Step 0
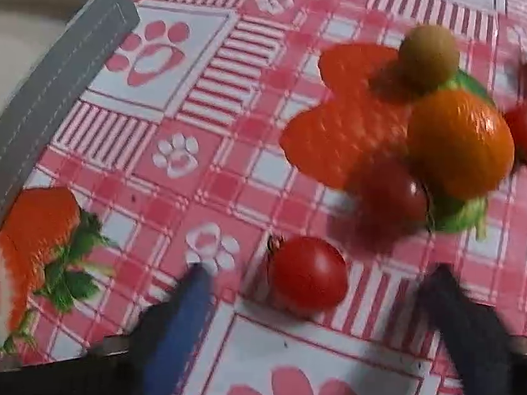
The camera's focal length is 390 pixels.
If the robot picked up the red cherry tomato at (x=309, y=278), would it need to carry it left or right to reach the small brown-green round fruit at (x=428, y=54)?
right

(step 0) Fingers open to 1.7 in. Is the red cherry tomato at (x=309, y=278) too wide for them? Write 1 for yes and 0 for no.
0

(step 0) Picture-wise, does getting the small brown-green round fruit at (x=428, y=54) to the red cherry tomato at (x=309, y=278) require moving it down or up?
down

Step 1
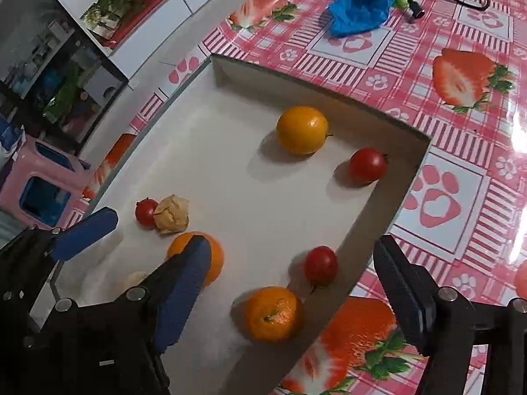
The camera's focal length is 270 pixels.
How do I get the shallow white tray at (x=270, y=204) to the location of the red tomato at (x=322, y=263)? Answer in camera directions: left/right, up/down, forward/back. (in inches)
right by 1.3, down by 1.1, back by 1.6

